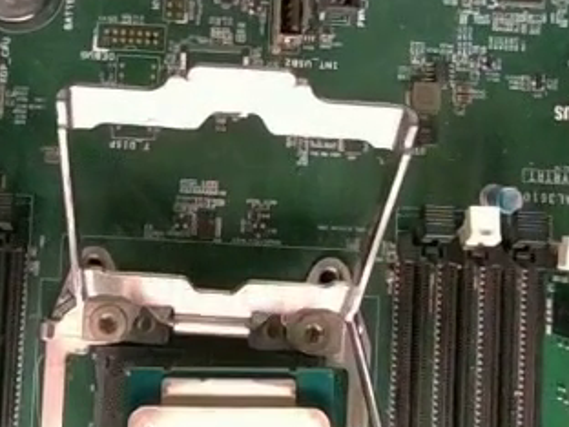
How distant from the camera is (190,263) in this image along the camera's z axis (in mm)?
171

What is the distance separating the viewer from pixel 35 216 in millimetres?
167

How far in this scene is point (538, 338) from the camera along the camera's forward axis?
17.7 cm

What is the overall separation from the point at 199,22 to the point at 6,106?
0.168 ft

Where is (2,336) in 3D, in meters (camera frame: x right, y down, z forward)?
(-0.065, 0.029, 0.163)

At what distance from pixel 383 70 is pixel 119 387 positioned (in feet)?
0.317

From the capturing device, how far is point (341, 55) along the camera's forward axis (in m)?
0.176

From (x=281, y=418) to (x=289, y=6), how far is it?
90 mm

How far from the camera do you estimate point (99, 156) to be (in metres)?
0.168

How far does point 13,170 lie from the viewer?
0.166 metres

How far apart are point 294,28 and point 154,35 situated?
0.035 meters

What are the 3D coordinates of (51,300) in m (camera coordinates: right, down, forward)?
(-0.055, 0.020, 0.166)

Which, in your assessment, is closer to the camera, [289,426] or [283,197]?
[289,426]

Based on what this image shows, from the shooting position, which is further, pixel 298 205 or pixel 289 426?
pixel 298 205

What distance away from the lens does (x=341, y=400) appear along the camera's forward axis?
0.167m

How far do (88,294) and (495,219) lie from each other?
0.090 metres

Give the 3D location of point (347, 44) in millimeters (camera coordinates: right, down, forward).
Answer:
(15, -41, 176)

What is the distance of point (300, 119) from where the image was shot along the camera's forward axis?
0.405 feet

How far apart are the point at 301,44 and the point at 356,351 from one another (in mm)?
73

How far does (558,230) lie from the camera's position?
0.183 meters
